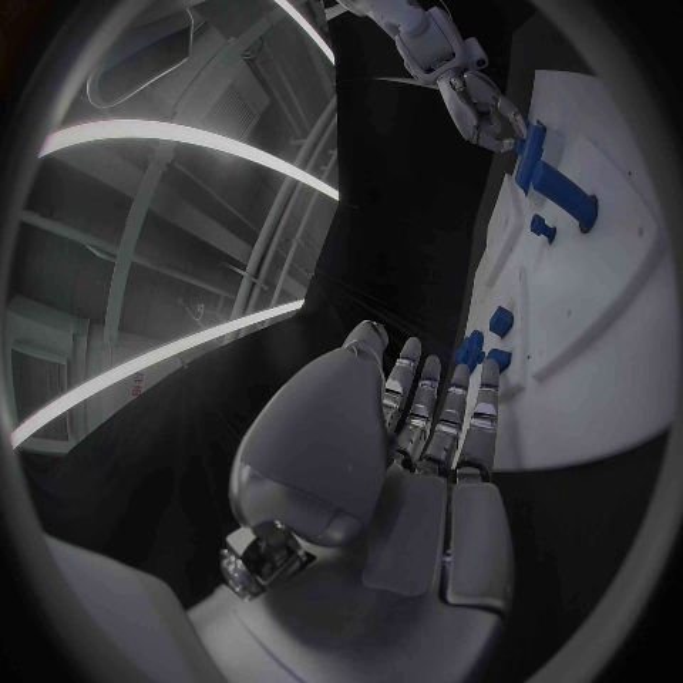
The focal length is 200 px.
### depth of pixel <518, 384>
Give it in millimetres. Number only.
84

